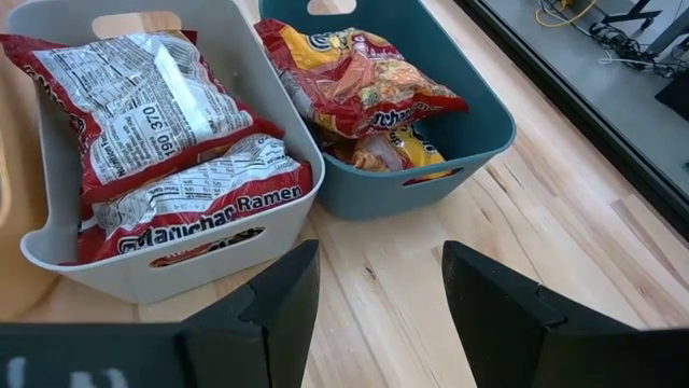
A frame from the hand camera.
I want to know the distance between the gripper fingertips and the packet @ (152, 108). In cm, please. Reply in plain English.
The packet @ (152, 108) sits 16.7cm from the gripper's fingertips.
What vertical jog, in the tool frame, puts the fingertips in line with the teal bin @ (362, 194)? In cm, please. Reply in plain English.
In the gripper frame, the vertical correction needed to align with the teal bin @ (362, 194) is 2.2cm down.
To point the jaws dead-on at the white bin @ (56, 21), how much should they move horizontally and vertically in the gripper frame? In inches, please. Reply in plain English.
The sideways and vertical offset from the gripper's axis to the white bin @ (56, 21) is 8.4in left and 3.3in up.
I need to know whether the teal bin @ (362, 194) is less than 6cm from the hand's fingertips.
no
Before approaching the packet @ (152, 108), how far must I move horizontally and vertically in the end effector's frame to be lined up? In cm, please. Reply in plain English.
The sideways and vertical offset from the gripper's axis to the packet @ (152, 108) is 12.3cm left and 3.3cm up.
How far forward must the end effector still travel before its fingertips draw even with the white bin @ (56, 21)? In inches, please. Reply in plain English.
For the fingertips to be even with the white bin @ (56, 21), the arm must advance 6.7in.
